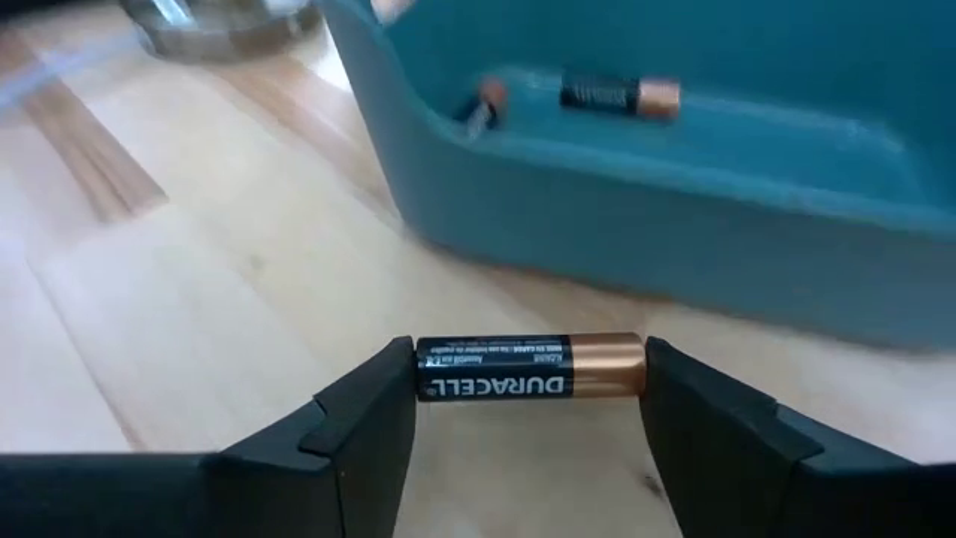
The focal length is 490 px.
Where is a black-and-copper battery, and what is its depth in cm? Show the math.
Pixel: (529, 368)
Endpoints: (530, 334), (532, 399)
Apparent size = √((532 - 530)² + (399 - 334)²) = 65 px
Physical size ≈ 1.3 cm
Distance from the camera = focal length × physical size / apparent size = 490 × 1.3 / 65 = 9.8 cm
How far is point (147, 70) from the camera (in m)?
0.21
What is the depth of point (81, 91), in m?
0.20
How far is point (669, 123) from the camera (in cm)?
19.4
